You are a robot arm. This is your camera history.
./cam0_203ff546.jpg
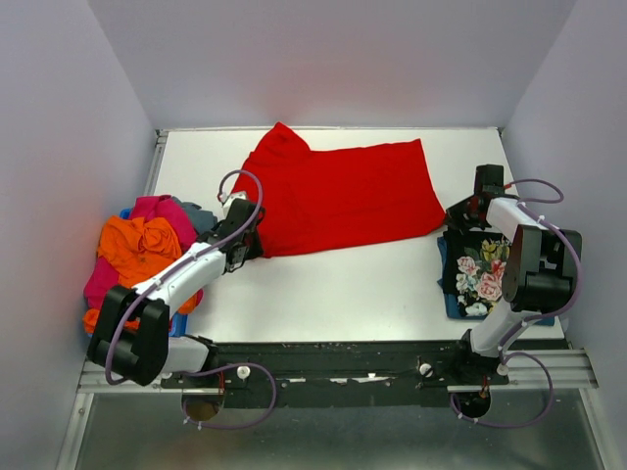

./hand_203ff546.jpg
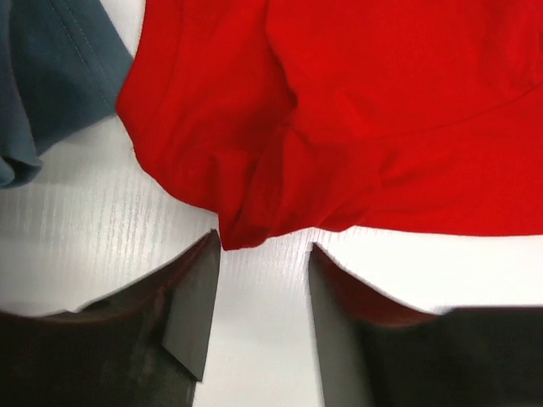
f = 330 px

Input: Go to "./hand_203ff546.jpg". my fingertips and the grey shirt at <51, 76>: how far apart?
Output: About 13.2cm.
